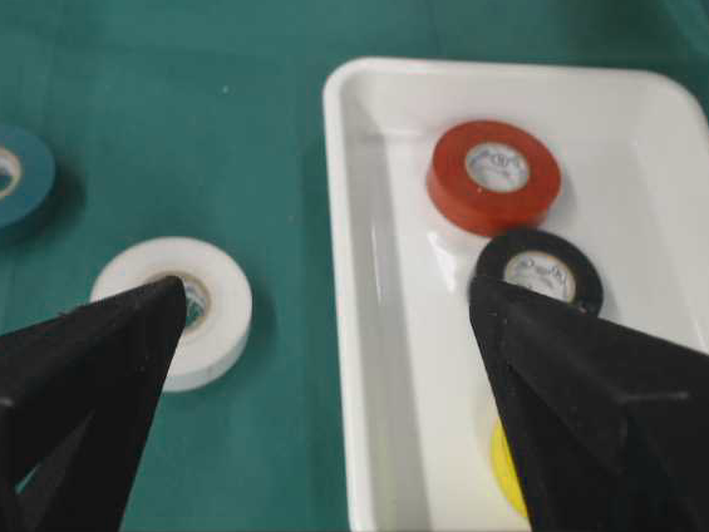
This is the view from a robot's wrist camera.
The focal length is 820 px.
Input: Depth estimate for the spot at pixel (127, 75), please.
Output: ~48.4 cm.
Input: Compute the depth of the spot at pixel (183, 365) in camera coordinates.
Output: ~36.9 cm.
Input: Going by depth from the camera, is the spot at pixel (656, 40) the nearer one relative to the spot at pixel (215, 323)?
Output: No.
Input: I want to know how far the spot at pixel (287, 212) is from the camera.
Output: ~44.4 cm.
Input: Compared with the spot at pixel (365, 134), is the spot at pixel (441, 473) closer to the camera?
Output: Yes.
